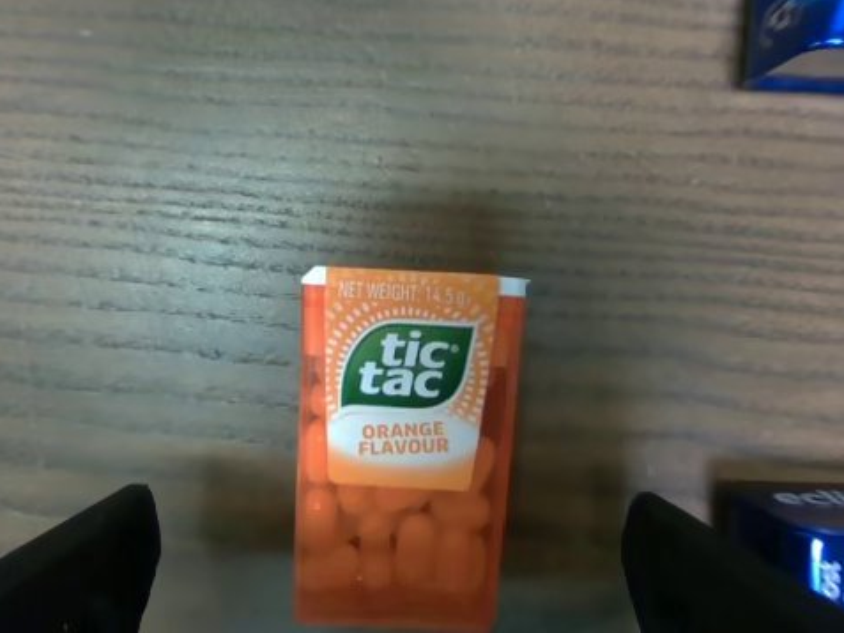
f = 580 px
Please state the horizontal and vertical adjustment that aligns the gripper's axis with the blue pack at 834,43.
You'd move 69 mm right and 73 mm up.
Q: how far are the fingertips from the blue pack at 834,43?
107 mm, roughly.
